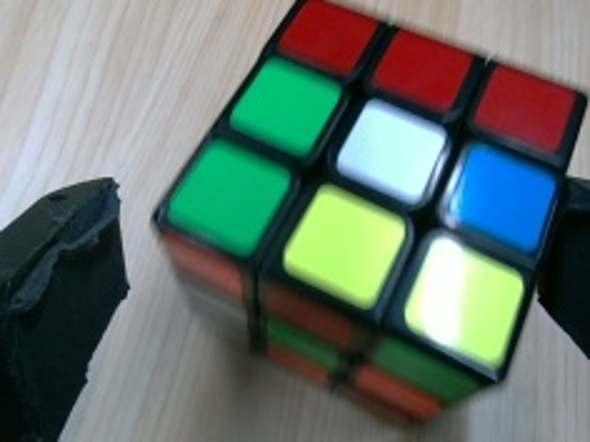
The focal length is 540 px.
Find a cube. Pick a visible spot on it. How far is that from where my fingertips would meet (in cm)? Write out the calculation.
Where the fingertips would meet: at (344, 253), depth ≈ 11.2 cm
Cube: at (391, 158), depth ≈ 8.2 cm
Ahead = object depth - fingertip depth = 8.2 - 11.2 = -3.0 cm
Right of the fingertips ≈ 0.4 cm
Down from the fingertips ≈ -1.6 cm
Straight-line distance = √(ahead² + right² + down²) = √((-3.0)² + 0.4² + (-1.6)²) = 3.4 cm
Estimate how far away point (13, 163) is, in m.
0.149
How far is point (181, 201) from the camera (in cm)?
7.9
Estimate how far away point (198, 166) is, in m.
0.081
